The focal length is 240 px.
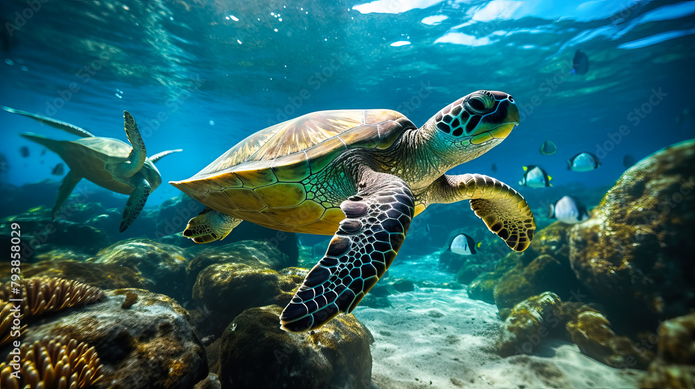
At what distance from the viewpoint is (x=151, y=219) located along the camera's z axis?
12742mm

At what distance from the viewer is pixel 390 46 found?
459 inches

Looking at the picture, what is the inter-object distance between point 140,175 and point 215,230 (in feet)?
15.5

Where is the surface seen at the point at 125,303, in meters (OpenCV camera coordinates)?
(-2.04, 1.01, 2.17)

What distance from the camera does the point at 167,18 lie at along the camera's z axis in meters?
10.3

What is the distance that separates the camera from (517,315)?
4.35 meters

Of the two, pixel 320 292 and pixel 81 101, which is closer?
pixel 320 292

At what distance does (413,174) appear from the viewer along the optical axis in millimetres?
2787

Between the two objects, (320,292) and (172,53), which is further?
(172,53)

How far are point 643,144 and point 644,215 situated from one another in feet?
188

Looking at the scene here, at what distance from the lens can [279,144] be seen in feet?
9.28

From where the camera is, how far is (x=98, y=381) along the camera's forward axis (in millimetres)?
1447

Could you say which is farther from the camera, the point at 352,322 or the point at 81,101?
the point at 81,101

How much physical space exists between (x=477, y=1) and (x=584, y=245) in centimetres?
996

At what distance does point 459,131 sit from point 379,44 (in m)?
11.4

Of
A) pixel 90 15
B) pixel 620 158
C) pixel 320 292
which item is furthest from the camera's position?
pixel 620 158

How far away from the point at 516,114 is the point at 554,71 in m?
17.6

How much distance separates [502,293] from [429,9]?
10.8m

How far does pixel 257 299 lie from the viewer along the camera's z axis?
3.56 m

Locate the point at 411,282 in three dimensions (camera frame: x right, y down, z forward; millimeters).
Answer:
(2467, 3373, 9039)

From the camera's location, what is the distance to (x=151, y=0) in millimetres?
9297

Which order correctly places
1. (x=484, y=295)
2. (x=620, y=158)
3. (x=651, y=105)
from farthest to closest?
(x=620, y=158) → (x=651, y=105) → (x=484, y=295)

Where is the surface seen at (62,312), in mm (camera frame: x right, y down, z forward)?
(-2296, 953, 1896)
